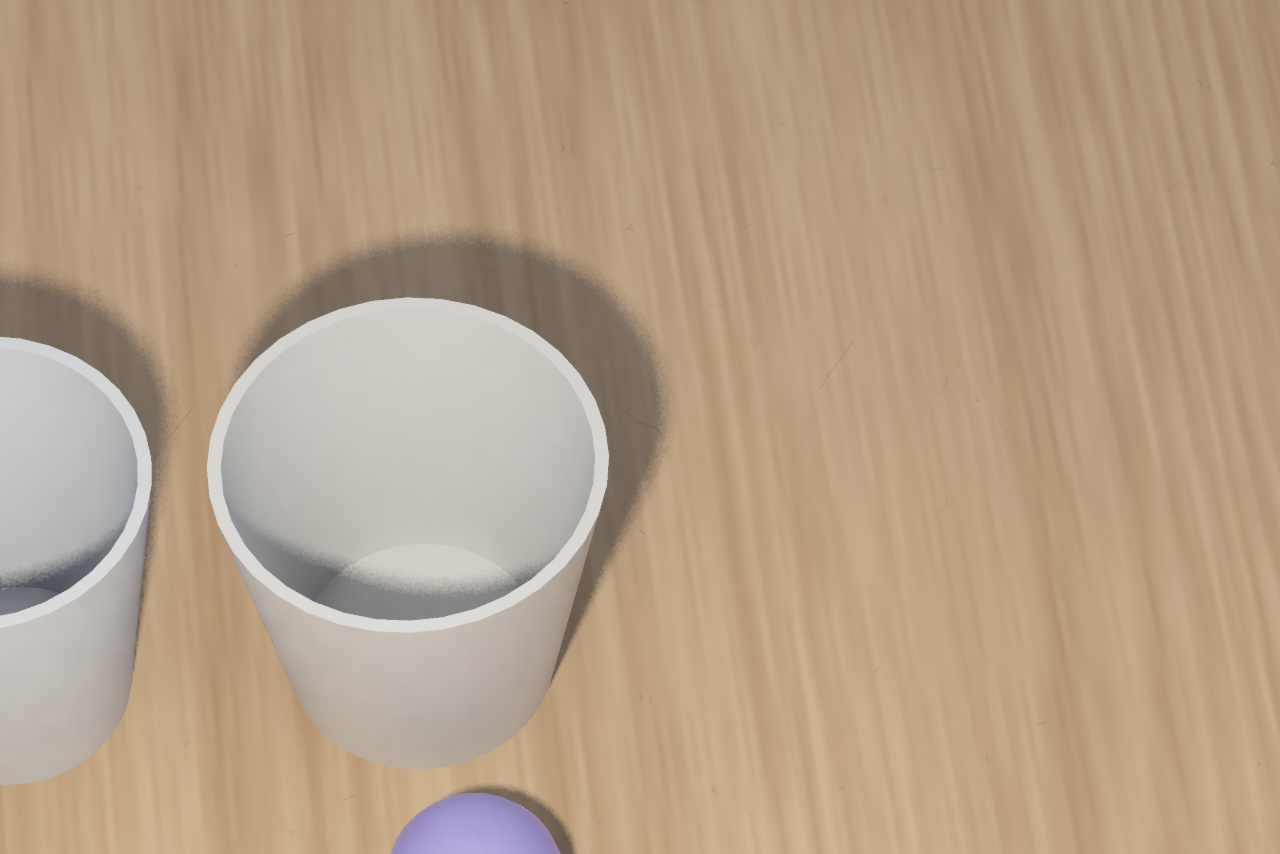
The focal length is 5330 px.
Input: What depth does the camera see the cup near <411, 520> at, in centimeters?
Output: 124 cm
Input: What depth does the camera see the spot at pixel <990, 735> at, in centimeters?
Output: 122 cm
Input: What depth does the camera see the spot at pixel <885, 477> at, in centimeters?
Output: 126 cm
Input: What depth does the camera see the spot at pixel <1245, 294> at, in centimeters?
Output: 129 cm
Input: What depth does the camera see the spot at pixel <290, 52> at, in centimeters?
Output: 133 cm
